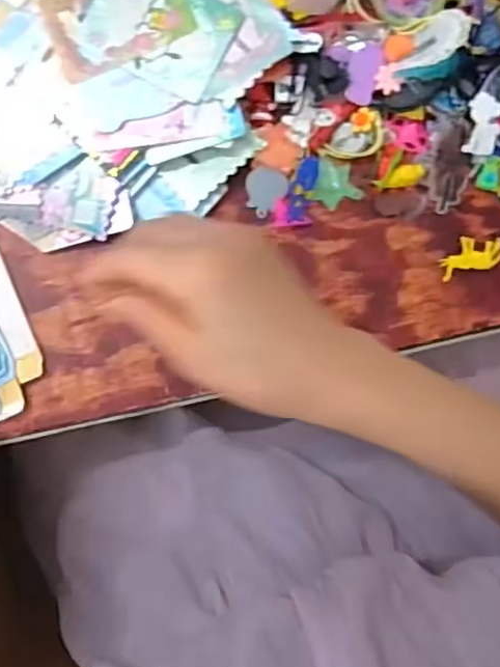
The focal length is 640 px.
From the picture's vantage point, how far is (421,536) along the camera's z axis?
1.237 feet

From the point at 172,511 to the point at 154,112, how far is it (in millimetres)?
268

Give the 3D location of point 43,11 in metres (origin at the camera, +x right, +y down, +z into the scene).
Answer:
(-0.130, -0.201, 0.378)

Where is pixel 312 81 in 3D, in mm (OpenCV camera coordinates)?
(37, -156, 389)

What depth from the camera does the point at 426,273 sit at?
0.411 meters

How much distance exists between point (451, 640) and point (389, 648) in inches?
0.90

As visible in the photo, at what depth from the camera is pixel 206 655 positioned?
266 mm

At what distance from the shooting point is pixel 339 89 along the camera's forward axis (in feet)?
1.287

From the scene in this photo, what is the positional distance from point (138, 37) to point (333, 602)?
0.325 m

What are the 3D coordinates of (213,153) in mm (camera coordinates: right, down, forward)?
(-24, -114, 391)

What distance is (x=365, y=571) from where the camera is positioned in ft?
0.936

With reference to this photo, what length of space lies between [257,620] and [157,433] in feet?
0.722

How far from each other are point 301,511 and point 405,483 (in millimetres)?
81

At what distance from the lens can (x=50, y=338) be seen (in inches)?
15.74

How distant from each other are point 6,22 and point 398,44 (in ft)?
0.799

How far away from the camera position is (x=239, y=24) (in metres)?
0.374

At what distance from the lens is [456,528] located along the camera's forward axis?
0.382m

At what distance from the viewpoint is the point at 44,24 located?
378 mm
